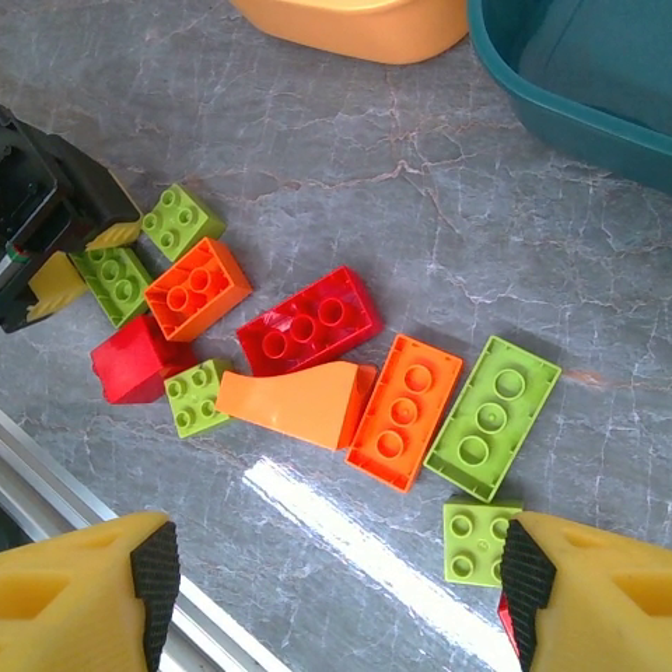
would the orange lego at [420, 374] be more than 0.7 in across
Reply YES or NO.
YES

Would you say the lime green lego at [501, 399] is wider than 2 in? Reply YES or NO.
NO

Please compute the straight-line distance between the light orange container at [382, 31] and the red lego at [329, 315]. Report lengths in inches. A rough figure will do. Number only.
5

